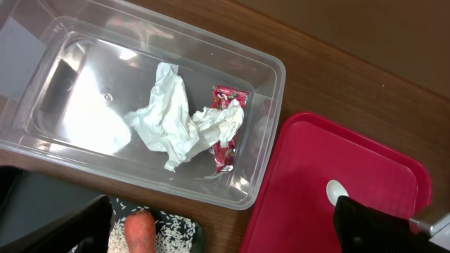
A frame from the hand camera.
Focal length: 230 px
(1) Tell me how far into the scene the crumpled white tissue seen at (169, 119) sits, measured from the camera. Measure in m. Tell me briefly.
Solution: The crumpled white tissue seen at (169, 119) sits about 0.314 m away.
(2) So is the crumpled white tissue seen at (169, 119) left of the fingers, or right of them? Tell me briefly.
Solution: Left, as far as I can tell.
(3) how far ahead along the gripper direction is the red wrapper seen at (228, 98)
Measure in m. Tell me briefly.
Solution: I'd say 0.256 m.
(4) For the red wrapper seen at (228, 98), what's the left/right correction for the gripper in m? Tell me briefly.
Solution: Looks like 0.005 m right.
